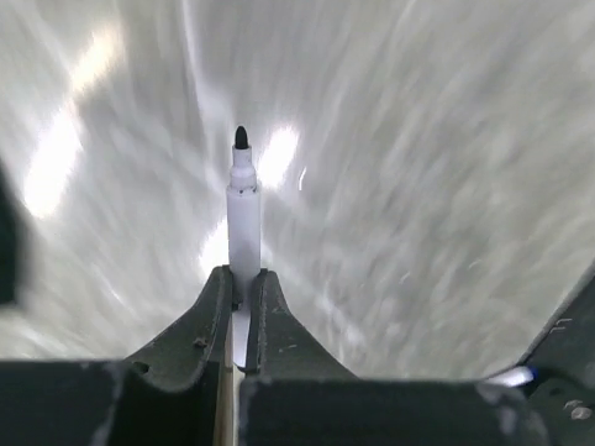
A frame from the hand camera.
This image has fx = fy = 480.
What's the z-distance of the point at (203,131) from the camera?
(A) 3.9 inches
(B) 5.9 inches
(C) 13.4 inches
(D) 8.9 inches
(D) 8.9 inches
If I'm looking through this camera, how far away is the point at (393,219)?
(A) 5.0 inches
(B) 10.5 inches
(B) 10.5 inches
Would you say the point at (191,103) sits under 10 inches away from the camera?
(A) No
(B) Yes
(B) Yes
